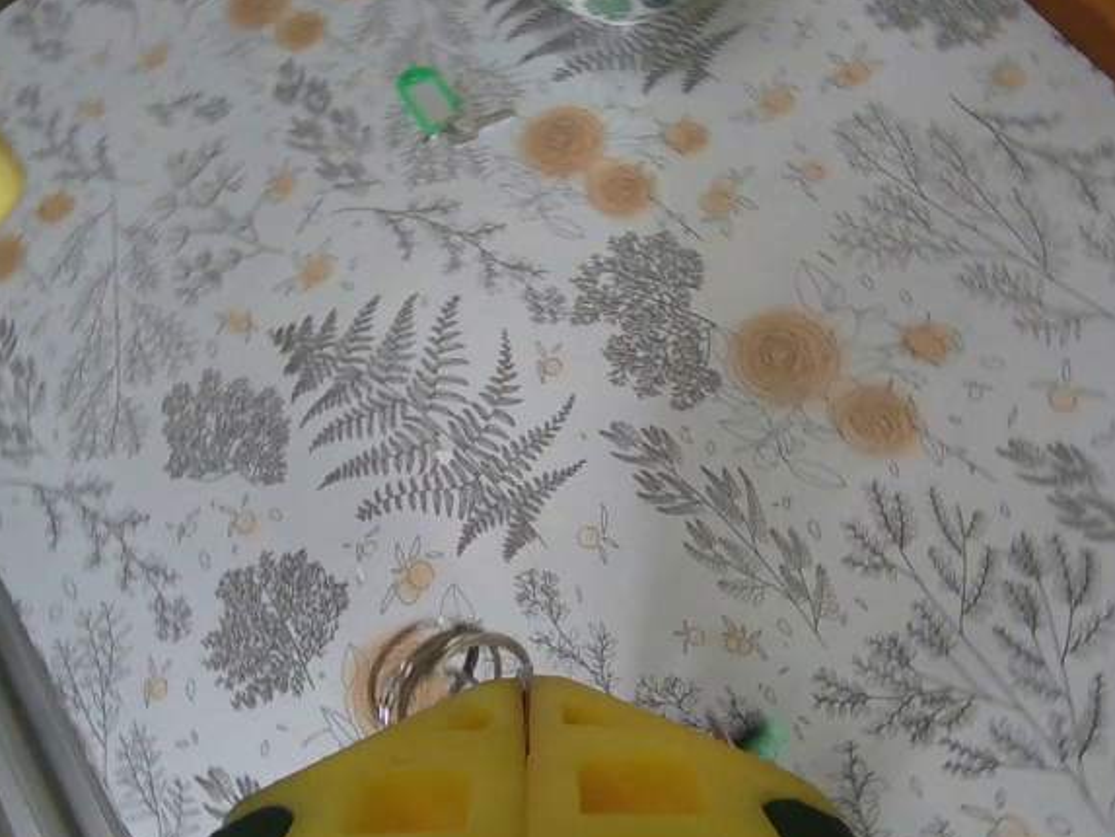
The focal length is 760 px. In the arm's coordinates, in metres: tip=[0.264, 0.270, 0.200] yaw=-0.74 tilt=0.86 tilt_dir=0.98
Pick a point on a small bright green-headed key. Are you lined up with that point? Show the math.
Small bright green-headed key: at (431, 98)
Where the gripper would land if lowered straight down: (618, 737)
Error right in the image ≈ -0.070 m
Error up in the image ≈ 0.298 m
Image right, in the arm's axes = (cos(yaw), sin(yaw)) = (cos(-0.74), sin(-0.74)) = (0.738, -0.674)
Image up, in the arm's axes = (-sin(yaw), cos(yaw)) = (0.674, 0.738)
Move = error right * image right + error up * image up = -0.070 * (0.738, -0.674) + 0.298 * (0.674, 0.738) = (0.149, 0.267) m
New position = tip + move = (0.264, 0.270) + (0.149, 0.267) = (0.413, 0.537) m
Length of the move = sqrt(0.149^2 + 0.267^2) = 0.306 m
Lined up (within 0.02 m)? 0.306 >= 0.02, so no
